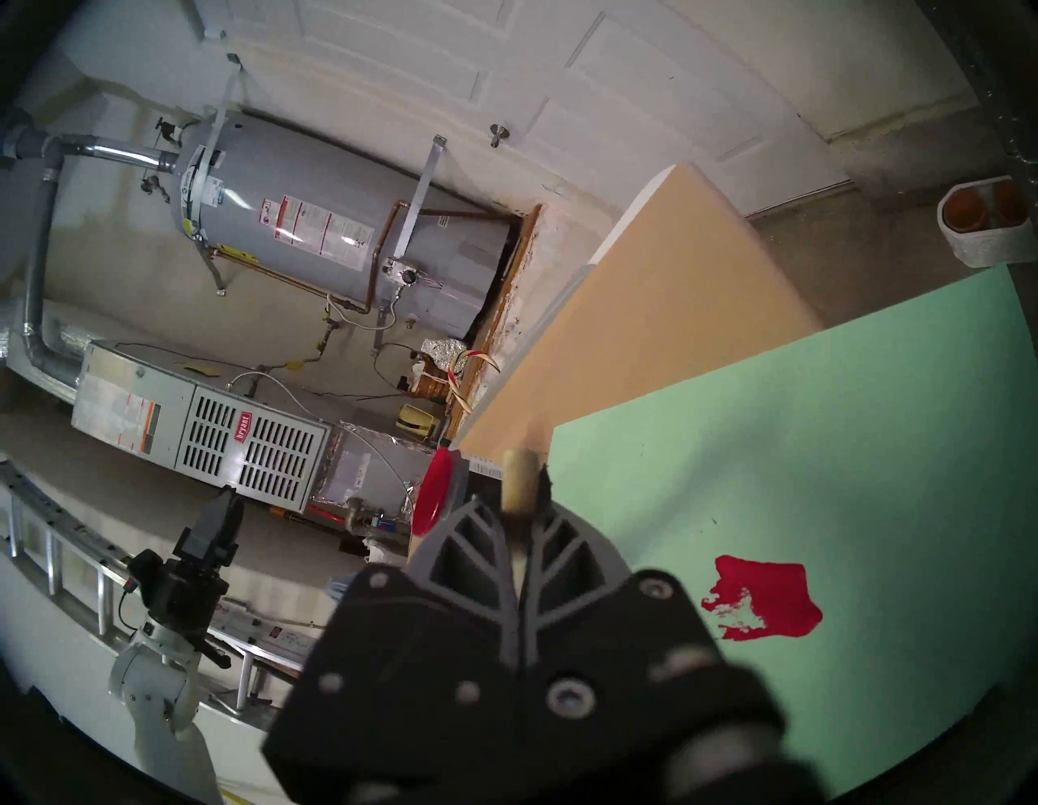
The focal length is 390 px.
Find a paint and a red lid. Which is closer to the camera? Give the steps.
Paint: pixel (758, 599), depth ≈ 12.2 cm
Red lid: pixel (434, 487), depth ≈ 28.1 cm
Comparison: 12.2 < 28.1
Answer: paint
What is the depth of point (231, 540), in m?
0.420
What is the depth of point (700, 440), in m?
0.174
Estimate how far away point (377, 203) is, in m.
1.544
